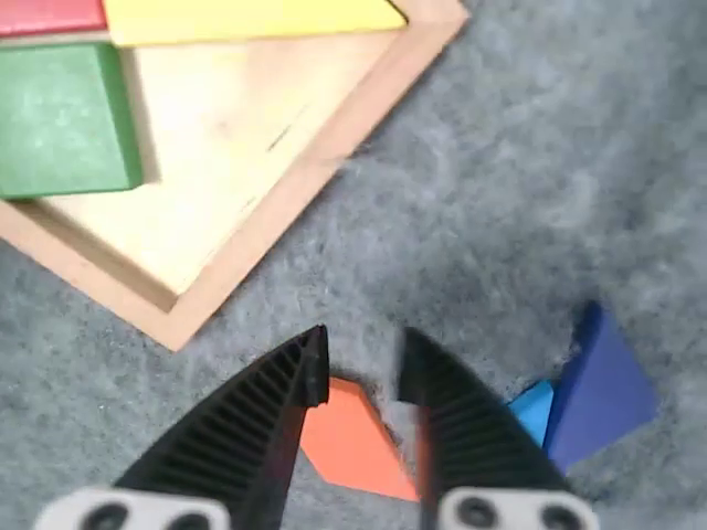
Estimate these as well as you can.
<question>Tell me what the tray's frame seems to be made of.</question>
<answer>The frame seems to be made of light-coloured wood.</answer>
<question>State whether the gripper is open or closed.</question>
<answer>The gripper is open, with a gap between its two dark fingers.</answer>
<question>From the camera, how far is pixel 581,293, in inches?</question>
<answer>6.0 inches.</answer>
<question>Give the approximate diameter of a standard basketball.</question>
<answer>About 24 centimetres</answer>
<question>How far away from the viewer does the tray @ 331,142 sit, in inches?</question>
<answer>5.0 inches.</answer>
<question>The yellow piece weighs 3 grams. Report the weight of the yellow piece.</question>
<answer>The yellow piece weighs 3 grams.</answer>
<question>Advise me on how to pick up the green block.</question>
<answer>Grip it gently by two opposite sides and lift it straight up so it clears the frame.</answer>
